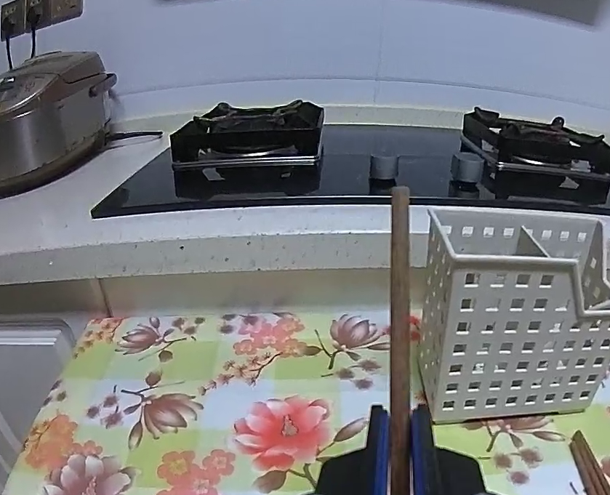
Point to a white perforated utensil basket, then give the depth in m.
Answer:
[518,326], 0.268 m

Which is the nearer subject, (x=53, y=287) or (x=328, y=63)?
(x=53, y=287)

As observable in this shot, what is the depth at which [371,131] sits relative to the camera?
0.815m

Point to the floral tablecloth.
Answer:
[169,435]

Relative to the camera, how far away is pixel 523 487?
25.0cm

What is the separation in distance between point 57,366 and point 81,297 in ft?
0.435

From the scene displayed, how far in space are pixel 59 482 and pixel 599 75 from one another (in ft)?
4.004

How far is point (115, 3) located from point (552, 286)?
103.4 centimetres

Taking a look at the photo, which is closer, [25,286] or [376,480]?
[376,480]

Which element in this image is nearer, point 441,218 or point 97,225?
point 441,218

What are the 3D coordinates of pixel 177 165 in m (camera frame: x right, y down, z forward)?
(-0.185, -0.119, 0.620)

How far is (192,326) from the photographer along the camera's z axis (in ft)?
1.490

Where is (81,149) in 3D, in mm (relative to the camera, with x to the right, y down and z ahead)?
(-414, -188, 738)

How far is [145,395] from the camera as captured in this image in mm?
365

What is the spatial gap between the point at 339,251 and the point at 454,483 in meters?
0.341

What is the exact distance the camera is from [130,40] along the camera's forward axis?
0.890 meters

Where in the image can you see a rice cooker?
[31,122]

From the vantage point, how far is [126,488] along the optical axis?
275 mm

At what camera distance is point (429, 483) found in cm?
8.2

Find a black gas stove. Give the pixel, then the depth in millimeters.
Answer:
[388,172], 503 millimeters

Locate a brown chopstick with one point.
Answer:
(399, 304)

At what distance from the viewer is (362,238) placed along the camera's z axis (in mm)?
412
